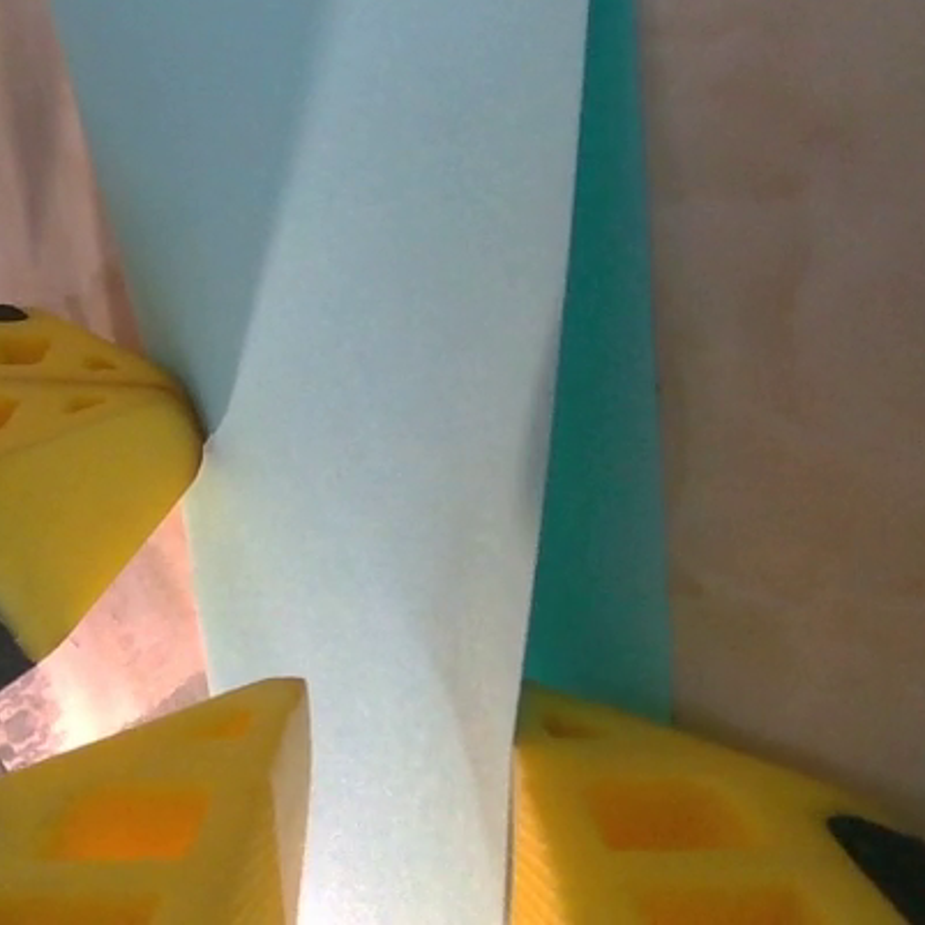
Question: what move, relative to the hand itself, reaches the paper at (324, 19)
A: left: 7 mm, down: 66 mm and forward: 29 mm
B: left: 7 mm, up: 66 mm and forward: 29 mm
Answer: B

